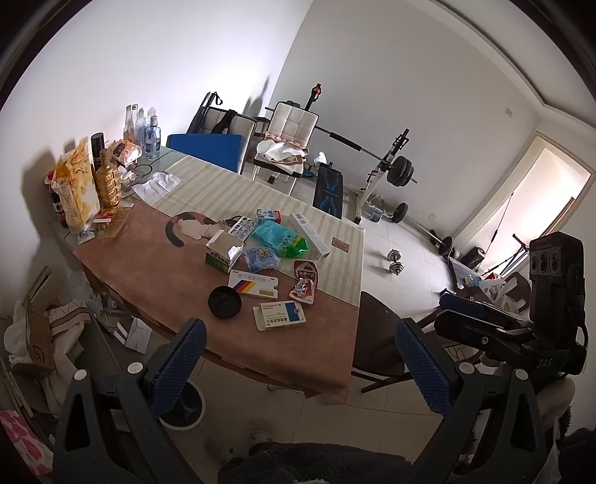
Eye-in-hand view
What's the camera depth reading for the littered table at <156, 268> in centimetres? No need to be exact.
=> 56cm
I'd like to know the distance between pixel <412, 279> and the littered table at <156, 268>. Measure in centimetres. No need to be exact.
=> 214cm
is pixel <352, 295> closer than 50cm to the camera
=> nope
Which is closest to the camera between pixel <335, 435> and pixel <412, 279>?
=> pixel <335, 435>
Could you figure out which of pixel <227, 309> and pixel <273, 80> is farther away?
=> pixel <273, 80>
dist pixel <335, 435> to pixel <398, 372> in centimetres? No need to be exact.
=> 53cm
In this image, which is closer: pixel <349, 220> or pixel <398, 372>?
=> pixel <398, 372>
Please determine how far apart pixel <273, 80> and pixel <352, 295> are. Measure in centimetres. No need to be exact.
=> 228cm
